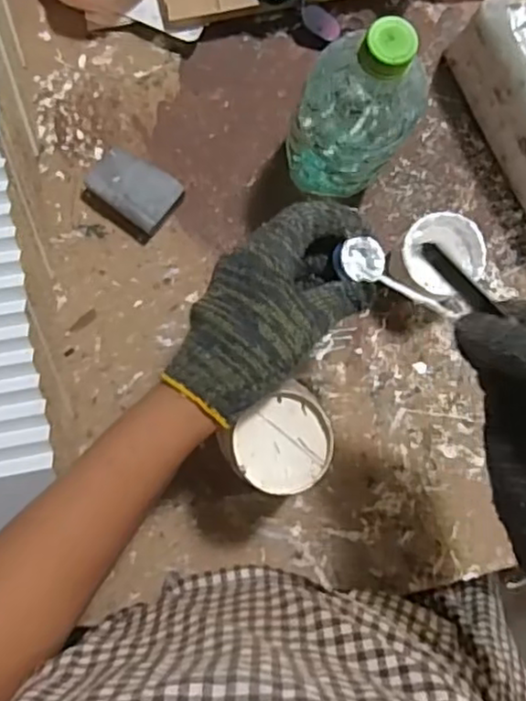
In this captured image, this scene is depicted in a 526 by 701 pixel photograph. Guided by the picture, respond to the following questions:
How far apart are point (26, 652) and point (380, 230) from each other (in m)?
0.385

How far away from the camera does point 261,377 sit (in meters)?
0.376

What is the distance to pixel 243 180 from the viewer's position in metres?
0.540

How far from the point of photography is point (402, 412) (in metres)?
0.543

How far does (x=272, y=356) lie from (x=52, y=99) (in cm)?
32.5

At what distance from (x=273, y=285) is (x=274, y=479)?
124mm

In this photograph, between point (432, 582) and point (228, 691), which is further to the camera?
point (432, 582)

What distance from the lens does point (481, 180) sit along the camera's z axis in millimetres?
554

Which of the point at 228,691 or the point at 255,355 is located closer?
the point at 228,691

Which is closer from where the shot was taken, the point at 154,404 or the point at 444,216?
the point at 154,404

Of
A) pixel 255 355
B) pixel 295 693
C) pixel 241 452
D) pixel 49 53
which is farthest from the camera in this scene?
pixel 49 53

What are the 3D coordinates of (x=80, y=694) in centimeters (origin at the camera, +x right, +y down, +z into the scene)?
(-7.1, 13.2, 27.9)

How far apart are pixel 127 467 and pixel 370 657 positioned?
155 millimetres

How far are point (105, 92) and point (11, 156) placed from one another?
0.129 metres

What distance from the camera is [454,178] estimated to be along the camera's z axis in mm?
553

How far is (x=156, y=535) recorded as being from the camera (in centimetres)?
52.8

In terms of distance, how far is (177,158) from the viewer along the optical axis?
0.541 m

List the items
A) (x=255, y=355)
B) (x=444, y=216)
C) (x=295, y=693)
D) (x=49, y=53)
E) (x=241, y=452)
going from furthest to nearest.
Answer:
(x=49, y=53) → (x=444, y=216) → (x=241, y=452) → (x=255, y=355) → (x=295, y=693)

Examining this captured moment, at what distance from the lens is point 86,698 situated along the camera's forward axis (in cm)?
27.3

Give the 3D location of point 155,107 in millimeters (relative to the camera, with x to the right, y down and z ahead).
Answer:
(-92, -210, 541)

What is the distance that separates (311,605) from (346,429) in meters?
0.181

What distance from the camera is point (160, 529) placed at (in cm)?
52.9

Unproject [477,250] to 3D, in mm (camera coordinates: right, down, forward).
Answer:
(163, -77, 488)
